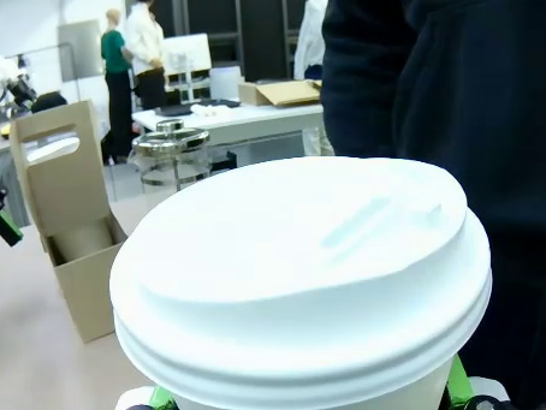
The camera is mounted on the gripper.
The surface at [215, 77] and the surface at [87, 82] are 232 cm apart.
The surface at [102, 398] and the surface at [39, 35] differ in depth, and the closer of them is the surface at [102, 398].
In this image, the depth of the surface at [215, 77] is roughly 454 cm.
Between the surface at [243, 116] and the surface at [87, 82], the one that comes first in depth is the surface at [243, 116].
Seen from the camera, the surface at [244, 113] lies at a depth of 164 cm.
